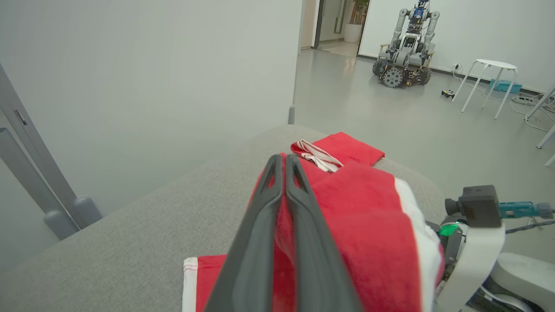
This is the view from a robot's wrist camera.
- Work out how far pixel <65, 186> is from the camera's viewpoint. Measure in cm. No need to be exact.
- Around 51 cm.
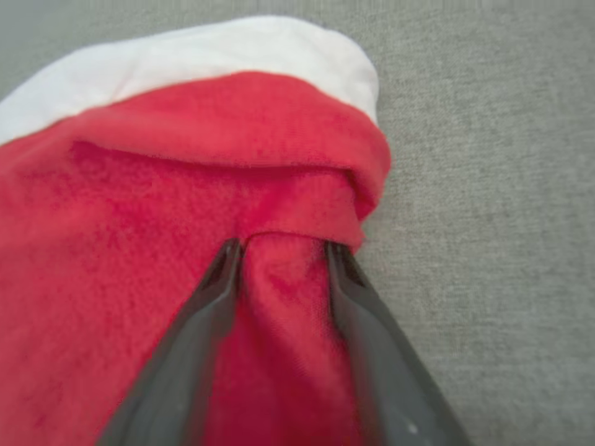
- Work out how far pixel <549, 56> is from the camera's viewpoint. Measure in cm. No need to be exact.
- Around 11 cm.
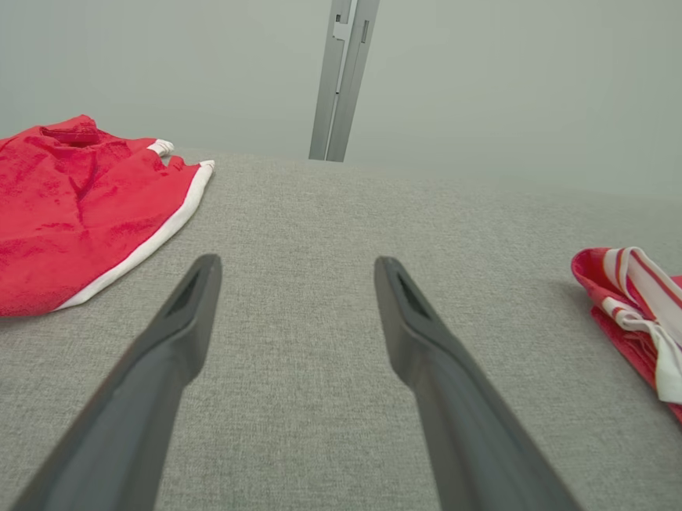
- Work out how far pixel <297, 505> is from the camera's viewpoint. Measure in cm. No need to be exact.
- Around 16 cm.
